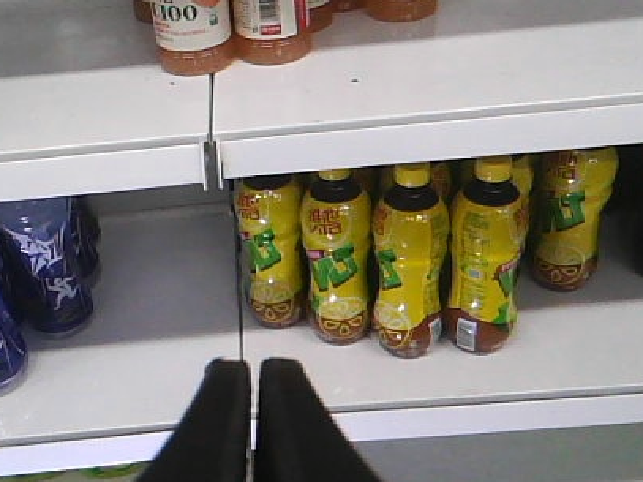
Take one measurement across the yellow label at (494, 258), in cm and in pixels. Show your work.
True span ~ 5.7 cm
Endpoints: (453, 255), (519, 261)
Span in the image = sqrt((519 - 453)**2 + (261 - 255)**2) = 66 px
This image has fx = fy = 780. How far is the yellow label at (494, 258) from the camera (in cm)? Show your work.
Depth = focal length * true span / span in the image = 780 * 5.7 / 66 = 67.4 cm
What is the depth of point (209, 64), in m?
0.639
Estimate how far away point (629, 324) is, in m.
0.777
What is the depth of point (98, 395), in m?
0.765
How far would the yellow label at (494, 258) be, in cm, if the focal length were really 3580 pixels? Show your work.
Depth = focal length * true span / span in the image = 3580 * 5.7 / 66 = 309.2 cm
